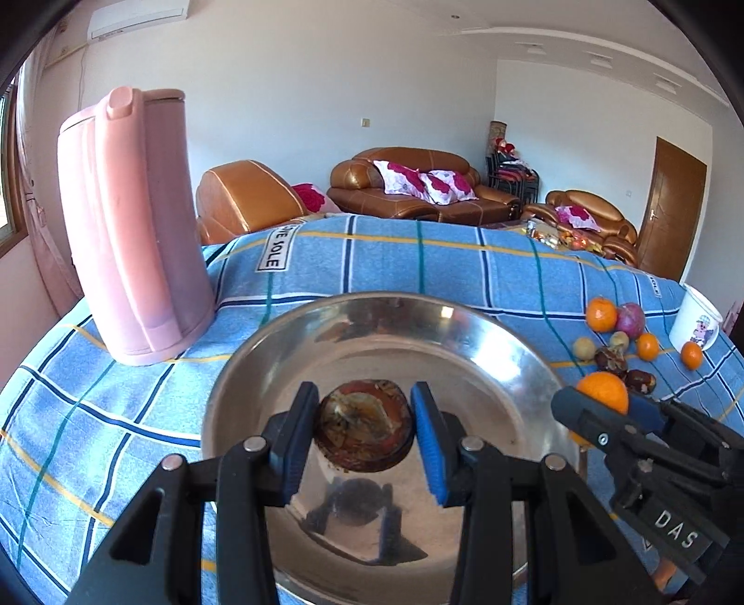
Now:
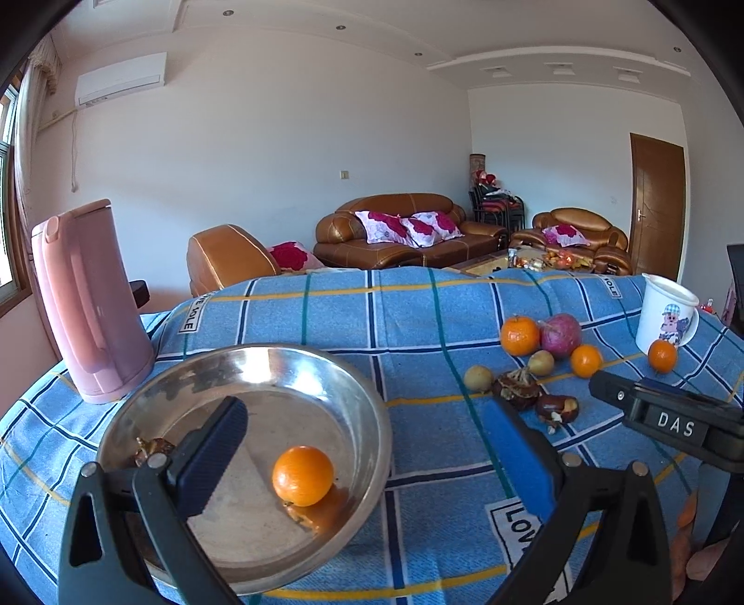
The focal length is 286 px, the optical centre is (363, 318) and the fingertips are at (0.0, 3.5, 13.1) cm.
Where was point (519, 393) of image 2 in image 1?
[619, 366]
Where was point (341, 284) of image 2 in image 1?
[454, 236]
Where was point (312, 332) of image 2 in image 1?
[429, 283]
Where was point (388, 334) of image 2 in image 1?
[501, 296]
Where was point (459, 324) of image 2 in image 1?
[555, 295]
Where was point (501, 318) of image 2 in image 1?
[585, 295]
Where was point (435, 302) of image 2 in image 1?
[538, 271]
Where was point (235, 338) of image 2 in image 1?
[339, 281]
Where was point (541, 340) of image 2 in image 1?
[617, 322]
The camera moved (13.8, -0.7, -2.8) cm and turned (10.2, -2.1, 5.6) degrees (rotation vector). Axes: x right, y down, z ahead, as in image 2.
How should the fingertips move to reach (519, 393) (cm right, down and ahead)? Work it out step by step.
Same point in image 1: (619, 366)
Lens distortion: too large to triangulate
Depth ≈ 20.2 cm
Right of the camera ≈ 12.7 cm
Down from the camera ≈ 6.1 cm
Offset = (right, down, depth) − fingertips = (12.7, 6.1, 20.2) − (0.0, 3.5, 13.1) = (12.7, 2.6, 7.1) cm
Between the fingers? no
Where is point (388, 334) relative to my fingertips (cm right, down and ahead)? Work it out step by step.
Same point in image 1: (501, 296)
Lens distortion: too large to triangulate
Depth ≈ 31.7 cm
Right of the camera = (x − centre x) × depth / focal length = (388 − 363) × 31.7 / 286 = 2.8 cm
Down from the camera = (y − centre y) × depth / focal length = (334 − 318) × 31.7 / 286 = 1.8 cm
Offset = (right, down, depth) − fingertips = (2.8, 1.8, 31.7) − (0.0, 3.5, 13.1) = (2.8, -1.7, 18.6) cm
Between the fingers? no
